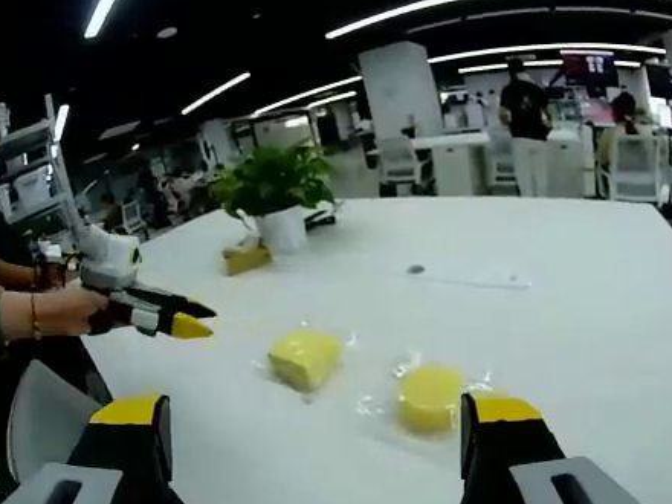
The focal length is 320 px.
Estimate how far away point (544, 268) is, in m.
0.52
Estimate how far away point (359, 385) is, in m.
0.40
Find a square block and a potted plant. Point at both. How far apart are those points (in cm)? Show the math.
Square block: pixel (306, 358), depth ≈ 42.1 cm
Potted plant: pixel (274, 188), depth ≈ 87.3 cm
Gap across the image ≈ 34.0 cm
Depth gap = 87.3 - 42.1 = 45.2 cm
Distance = √(gap across the image² + depth gap²) = √(34.0² + 45.2²) = 56.6 cm
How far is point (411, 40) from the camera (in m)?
4.64
